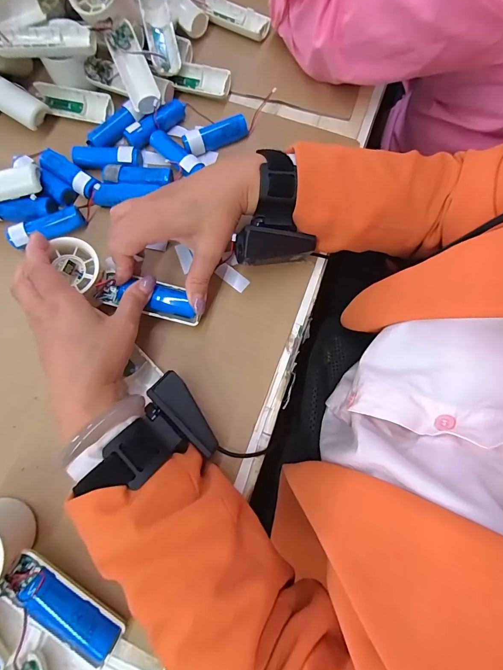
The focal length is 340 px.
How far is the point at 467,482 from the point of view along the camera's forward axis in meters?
0.191

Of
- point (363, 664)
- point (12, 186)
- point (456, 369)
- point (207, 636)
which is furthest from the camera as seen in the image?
point (12, 186)

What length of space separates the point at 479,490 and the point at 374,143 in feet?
1.932

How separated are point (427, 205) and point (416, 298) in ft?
0.370

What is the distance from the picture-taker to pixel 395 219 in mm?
302

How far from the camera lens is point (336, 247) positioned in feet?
1.065

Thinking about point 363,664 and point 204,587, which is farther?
point 204,587

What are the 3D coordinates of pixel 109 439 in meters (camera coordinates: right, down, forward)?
(-0.094, 0.068, 0.230)

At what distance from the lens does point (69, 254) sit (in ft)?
0.962

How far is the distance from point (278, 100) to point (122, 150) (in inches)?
7.53

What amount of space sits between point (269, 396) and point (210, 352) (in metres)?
0.068

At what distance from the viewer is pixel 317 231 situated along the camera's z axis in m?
0.305

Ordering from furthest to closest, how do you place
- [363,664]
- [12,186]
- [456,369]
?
[12,186]
[456,369]
[363,664]

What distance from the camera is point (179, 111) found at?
0.357 metres

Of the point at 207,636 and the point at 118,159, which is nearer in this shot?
the point at 207,636

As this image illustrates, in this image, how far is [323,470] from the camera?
0.284m

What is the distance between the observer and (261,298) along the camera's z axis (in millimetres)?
337

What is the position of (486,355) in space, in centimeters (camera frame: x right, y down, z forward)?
(14.7, 1.1, 22.5)

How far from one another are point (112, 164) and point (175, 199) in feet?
0.434

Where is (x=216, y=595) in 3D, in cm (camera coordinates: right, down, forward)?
(-2.1, 15.0, 21.4)

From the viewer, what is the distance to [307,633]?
227mm

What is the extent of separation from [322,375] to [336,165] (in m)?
0.218

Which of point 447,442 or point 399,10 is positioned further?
point 399,10
